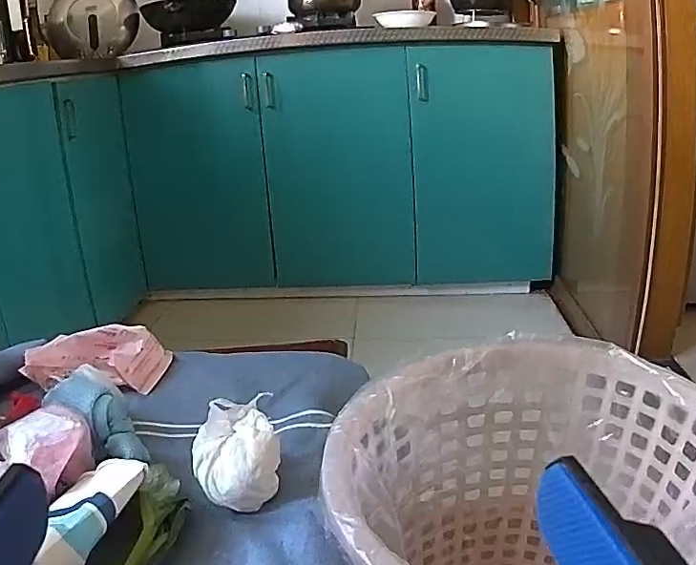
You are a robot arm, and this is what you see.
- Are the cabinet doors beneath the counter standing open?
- No, the cabinet doors are closed.
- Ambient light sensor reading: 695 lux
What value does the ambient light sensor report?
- The ambient light sensor reports 695 lux.
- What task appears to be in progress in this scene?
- Putting rubbish into a bin
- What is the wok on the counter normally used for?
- Cooking food
- In three-dimensional space, how far apart are the spot at 82,530 and the bin at 476,526?
- 12.4 inches.
- How far apart, point to point, are pixel 20,562 and pixel 579,343?
- 16.6 inches.
